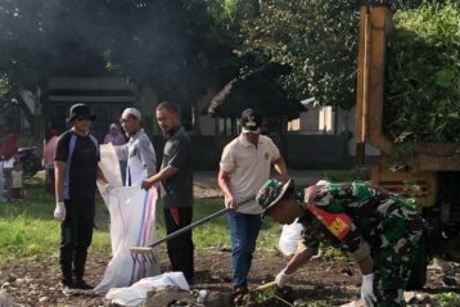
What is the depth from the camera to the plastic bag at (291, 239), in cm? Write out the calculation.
Edges: (295, 221), (286, 256)
Actual size across the line of sight: about 38.4 cm
Size in the image = sqrt((295 - 286)^2 + (256 - 221)^2) = 36 px
Focal length: about 1040 px
Depth = focal length * actual size / size in the image = 1040 * 38.4 / 36 = 1109.3 cm
